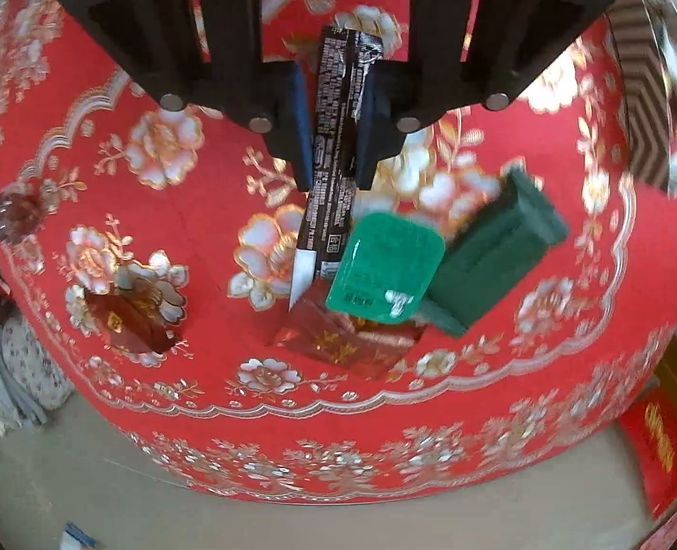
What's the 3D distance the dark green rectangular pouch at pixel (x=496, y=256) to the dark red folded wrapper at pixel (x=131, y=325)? 8.1 in
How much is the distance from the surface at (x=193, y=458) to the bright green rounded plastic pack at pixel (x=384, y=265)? 15.5 in
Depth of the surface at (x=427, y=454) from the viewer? 10.6 in
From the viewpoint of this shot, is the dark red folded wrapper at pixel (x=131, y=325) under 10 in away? Yes
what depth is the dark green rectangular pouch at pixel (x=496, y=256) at 5.2 in
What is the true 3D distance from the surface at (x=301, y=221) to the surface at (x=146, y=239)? 3.9 in
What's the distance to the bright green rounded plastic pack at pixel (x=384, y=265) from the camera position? 5.2 in
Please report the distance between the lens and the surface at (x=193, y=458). 12.5 in
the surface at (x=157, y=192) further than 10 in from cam No
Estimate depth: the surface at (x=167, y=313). 7.0 in
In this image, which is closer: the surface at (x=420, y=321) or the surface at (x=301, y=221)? The surface at (x=301, y=221)
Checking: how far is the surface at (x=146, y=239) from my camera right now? 5.8 in
